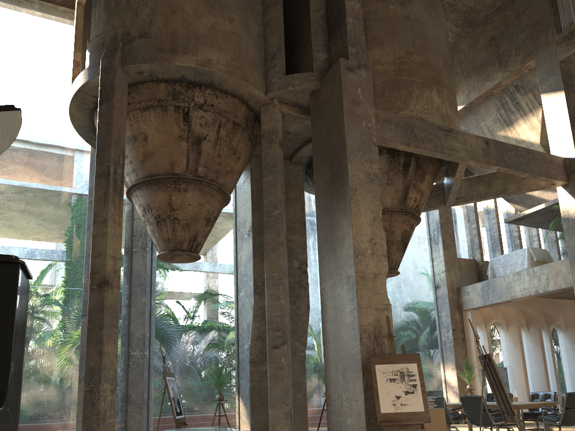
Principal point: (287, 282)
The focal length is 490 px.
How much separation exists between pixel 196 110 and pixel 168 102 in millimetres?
485

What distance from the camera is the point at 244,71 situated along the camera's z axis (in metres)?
8.59

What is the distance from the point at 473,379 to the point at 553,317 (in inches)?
189

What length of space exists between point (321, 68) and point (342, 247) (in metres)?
3.47

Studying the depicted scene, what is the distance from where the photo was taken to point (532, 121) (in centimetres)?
1409

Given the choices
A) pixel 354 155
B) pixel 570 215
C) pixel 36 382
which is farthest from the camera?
pixel 36 382

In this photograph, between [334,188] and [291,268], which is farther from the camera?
[291,268]

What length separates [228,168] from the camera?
30.6ft

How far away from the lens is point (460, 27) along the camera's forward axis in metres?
14.8

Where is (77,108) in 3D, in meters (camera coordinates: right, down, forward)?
(-3.87, -3.21, 9.10)

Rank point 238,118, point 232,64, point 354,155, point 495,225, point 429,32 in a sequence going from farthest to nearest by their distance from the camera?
point 495,225, point 429,32, point 238,118, point 232,64, point 354,155

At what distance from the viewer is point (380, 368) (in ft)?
22.3

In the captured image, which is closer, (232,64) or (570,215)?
(232,64)

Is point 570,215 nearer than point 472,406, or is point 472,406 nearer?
point 472,406

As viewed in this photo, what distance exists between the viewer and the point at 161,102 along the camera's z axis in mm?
8461

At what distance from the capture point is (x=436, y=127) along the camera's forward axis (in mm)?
10143

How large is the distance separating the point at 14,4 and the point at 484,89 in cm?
3701

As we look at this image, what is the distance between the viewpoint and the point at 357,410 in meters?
7.11

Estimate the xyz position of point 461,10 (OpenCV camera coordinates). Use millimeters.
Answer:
(4995, -7776, 14138)

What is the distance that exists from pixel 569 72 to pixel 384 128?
6265 mm

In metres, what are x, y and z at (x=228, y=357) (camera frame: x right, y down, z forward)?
(-5.77, 7.44, 48.53)

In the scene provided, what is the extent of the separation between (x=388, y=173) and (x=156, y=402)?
34344mm

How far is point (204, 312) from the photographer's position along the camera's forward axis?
5217cm
